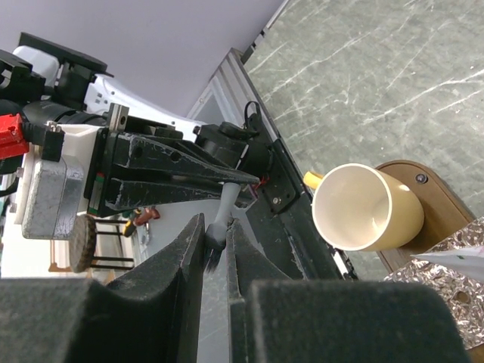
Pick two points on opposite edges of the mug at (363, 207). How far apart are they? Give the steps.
True size ~ 9.9 cm
Edges: (313, 218), (416, 196)
Size in the image = sqrt((416 - 313)**2 + (218 - 196)**2) = 105 px
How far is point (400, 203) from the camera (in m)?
0.287
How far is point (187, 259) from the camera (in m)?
0.093
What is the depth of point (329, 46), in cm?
52.0
